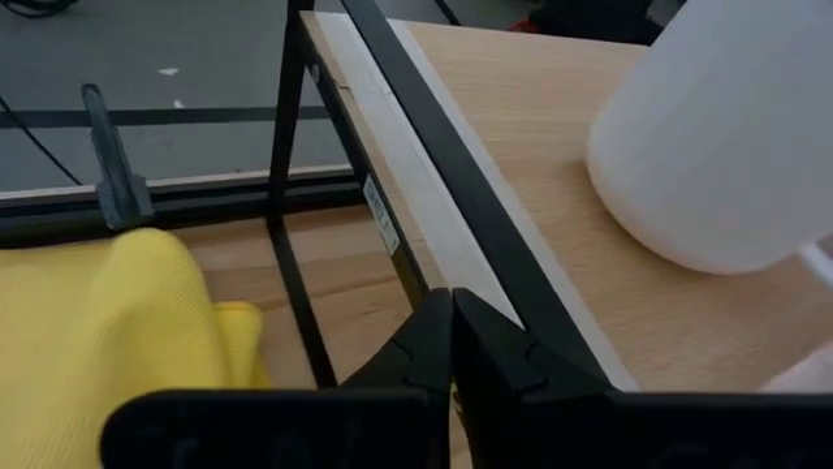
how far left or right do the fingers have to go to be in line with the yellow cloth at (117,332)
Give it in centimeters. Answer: 14.1 cm to the left or so.
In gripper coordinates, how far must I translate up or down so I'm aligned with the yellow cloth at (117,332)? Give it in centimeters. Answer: Move 4.5 cm down.
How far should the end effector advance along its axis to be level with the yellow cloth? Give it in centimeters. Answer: Roughly 5.8 cm ahead of the tips.
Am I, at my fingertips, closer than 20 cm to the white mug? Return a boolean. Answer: true
